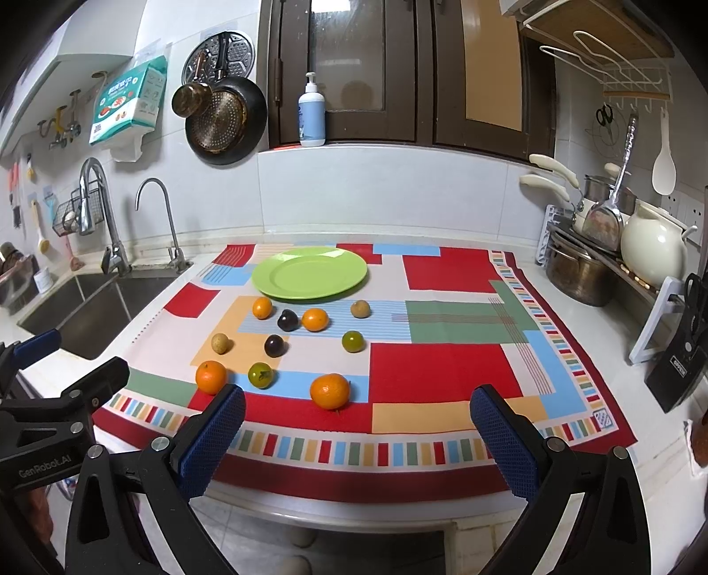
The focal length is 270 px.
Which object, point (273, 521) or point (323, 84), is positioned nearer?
point (273, 521)

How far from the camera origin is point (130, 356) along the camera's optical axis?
0.990 feet

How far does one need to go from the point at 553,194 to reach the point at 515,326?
1.386 feet

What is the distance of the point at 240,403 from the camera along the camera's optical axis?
10.0 centimetres

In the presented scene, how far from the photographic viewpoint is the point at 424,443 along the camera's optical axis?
9.09 inches

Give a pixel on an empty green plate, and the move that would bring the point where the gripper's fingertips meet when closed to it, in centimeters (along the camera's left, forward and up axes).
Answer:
(310, 274), offset (9.2, 38.7, 9.3)

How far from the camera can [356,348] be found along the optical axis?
1.100 feet

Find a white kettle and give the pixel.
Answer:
(655,252)

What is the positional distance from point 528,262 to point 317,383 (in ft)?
2.066

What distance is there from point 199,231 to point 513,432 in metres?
0.791

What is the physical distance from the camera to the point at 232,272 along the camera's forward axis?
21.52 inches

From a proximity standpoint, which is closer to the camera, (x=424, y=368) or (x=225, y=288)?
(x=424, y=368)

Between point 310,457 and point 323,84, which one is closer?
point 310,457

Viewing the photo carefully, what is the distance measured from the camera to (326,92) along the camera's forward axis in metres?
0.515

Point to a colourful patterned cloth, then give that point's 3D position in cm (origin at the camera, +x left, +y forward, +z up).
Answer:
[447, 270], at (-18.7, 54.6, 7.1)

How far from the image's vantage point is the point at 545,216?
0.530 metres

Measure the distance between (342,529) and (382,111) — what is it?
29.10 inches

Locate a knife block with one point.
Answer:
(677, 372)

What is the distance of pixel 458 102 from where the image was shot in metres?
0.490

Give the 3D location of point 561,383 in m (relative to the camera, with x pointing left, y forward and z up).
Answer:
(-0.272, 0.278, -0.105)

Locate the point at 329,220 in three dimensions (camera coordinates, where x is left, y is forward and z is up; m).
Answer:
(0.066, 0.619, 0.199)
